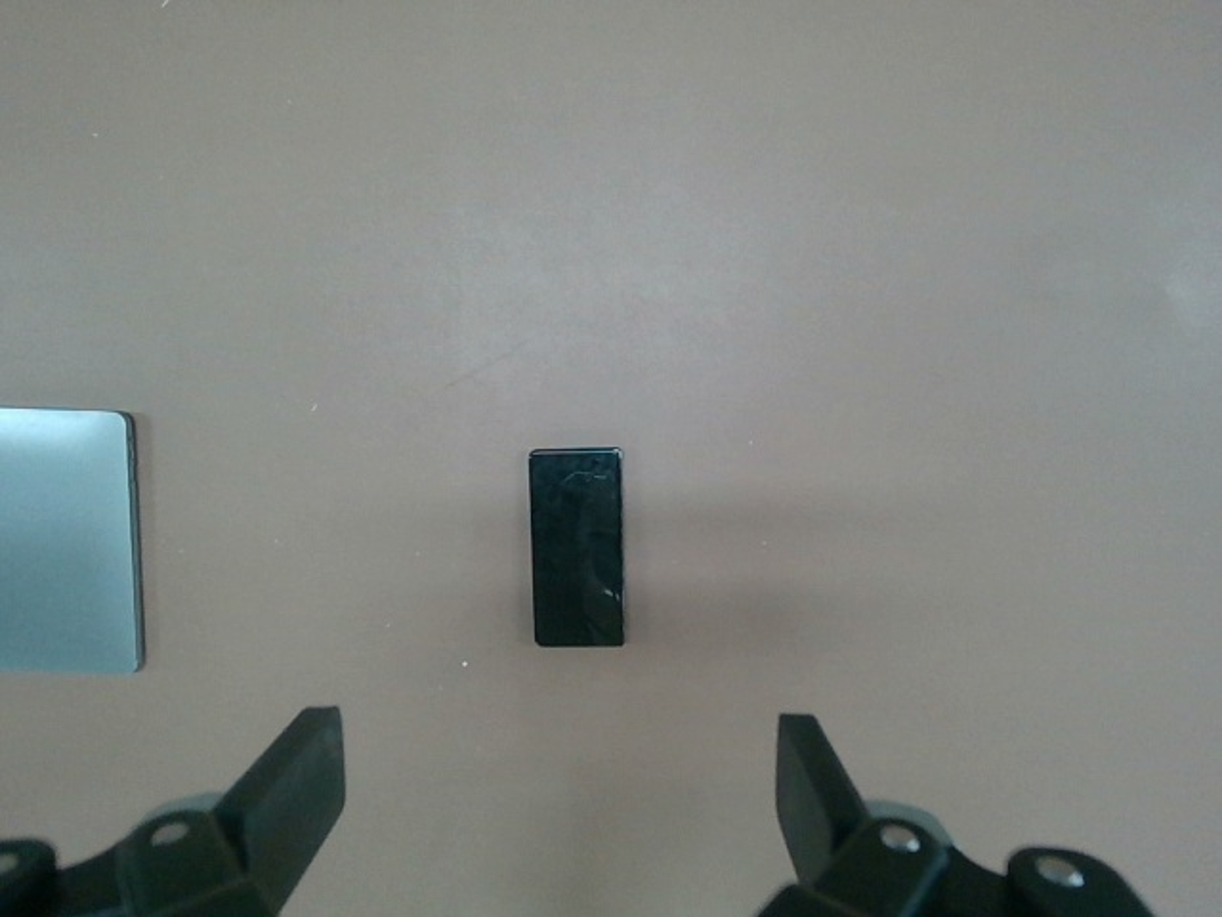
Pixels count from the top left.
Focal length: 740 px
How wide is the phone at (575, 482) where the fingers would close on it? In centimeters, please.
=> Looks like 6.9 centimeters.
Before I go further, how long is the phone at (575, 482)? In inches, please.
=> I make the phone at (575, 482) about 6.1 inches.
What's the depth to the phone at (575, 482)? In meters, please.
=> Close to 0.574 meters.
